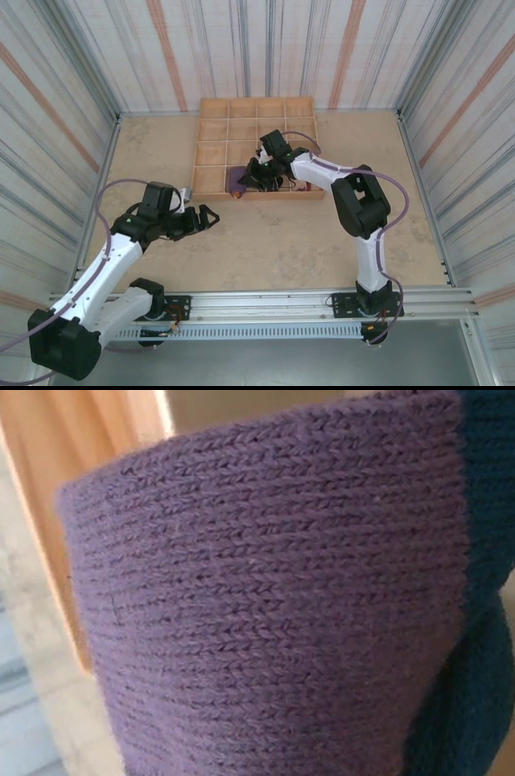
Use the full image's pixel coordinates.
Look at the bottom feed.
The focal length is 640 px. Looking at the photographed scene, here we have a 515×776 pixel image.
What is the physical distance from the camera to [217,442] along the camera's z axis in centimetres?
6.2

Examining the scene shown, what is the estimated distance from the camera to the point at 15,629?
1.737ft

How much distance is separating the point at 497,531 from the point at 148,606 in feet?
0.124

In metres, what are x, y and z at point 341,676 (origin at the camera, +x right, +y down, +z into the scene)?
(0.009, 0.010, 0.064)

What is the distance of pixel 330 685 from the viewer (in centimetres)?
6.4

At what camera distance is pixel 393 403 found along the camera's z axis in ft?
0.196

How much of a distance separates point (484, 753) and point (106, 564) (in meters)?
0.059

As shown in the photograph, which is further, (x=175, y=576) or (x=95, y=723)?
(x=95, y=723)

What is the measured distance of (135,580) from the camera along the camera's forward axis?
70mm

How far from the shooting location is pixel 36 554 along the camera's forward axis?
1.331 ft

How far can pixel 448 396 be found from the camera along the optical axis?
0.061 m

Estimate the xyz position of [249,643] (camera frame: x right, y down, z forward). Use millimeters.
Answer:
(-1, 6, 64)

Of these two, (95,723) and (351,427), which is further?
(95,723)

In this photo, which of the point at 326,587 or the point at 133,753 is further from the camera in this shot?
the point at 133,753

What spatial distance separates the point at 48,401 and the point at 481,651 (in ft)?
0.577

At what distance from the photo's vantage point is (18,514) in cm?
40.3
